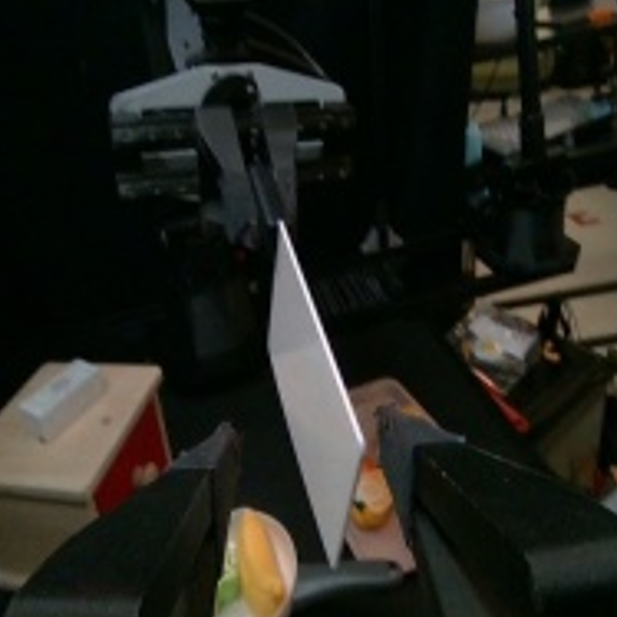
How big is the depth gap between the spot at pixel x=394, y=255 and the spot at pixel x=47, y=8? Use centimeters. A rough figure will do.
18
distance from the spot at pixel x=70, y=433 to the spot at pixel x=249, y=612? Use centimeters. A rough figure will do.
21
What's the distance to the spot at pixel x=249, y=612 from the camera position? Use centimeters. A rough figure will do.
45
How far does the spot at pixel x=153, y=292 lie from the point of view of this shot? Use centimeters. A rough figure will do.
90
